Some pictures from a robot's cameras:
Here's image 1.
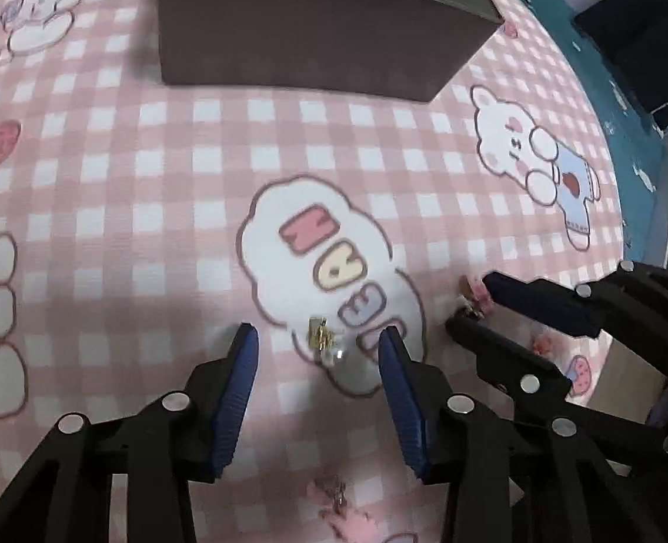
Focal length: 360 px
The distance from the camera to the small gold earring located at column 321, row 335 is 13.6 centimeters.
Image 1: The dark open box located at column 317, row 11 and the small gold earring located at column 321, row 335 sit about 12.2 centimeters from each other.
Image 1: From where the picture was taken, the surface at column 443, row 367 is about 15.0 centimeters away.
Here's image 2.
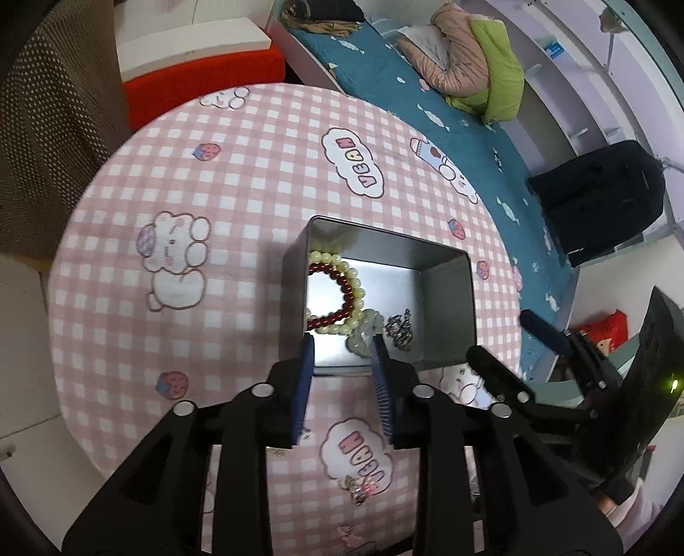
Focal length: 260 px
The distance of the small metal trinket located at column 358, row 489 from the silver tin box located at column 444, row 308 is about 19.0 centimeters.
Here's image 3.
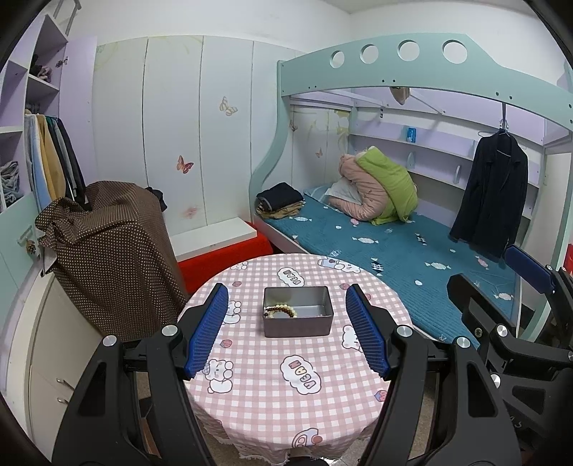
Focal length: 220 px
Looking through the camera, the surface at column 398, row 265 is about 110.7 centimeters away.
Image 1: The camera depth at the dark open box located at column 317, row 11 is 10.7 centimeters.
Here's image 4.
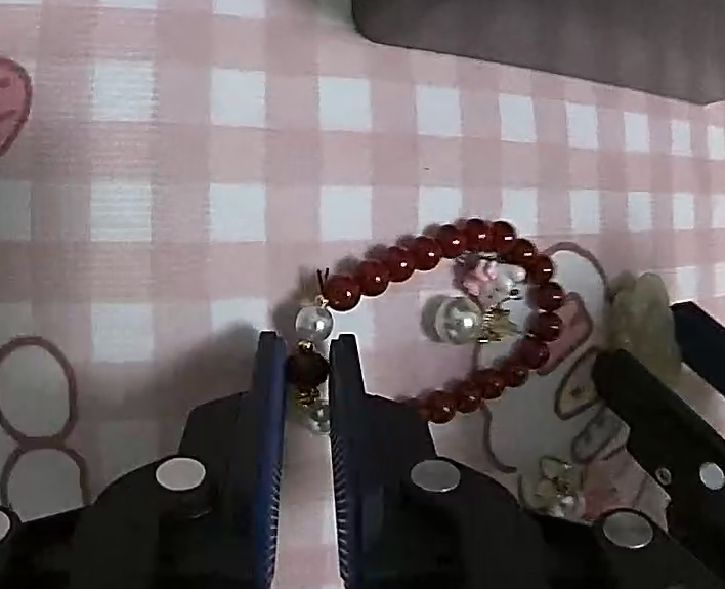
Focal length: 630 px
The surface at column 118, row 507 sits 7.1 centimeters from the camera.
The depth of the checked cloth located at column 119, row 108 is 11.3 centimeters.
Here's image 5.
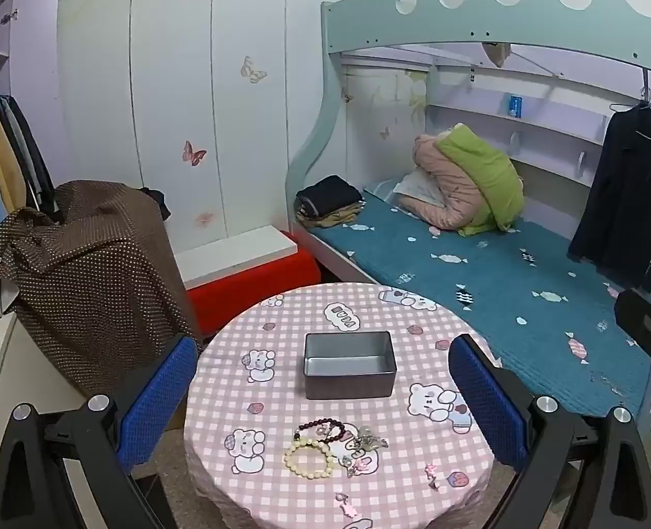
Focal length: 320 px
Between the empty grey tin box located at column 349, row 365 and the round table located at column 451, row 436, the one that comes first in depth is the round table.
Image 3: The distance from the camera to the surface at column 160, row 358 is 6.1 centimeters.
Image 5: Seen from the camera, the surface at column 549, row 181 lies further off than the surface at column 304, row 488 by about 113.5 centimeters.
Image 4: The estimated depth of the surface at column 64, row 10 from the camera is 10.6 centimeters.
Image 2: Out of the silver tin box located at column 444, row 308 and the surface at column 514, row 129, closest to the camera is the silver tin box located at column 444, row 308.
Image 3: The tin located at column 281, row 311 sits 50.1 centimeters from the camera.
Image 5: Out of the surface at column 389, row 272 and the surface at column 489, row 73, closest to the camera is the surface at column 389, row 272.
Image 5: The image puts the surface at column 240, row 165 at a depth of 153.8 centimeters.
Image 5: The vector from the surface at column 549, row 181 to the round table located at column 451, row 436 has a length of 174.7 centimeters.
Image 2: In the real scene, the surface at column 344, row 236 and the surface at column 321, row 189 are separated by 8.4 centimeters, point to point.
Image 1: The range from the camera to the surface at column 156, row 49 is 13.4 centimeters.
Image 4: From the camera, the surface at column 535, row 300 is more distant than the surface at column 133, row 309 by 4.1 centimeters.
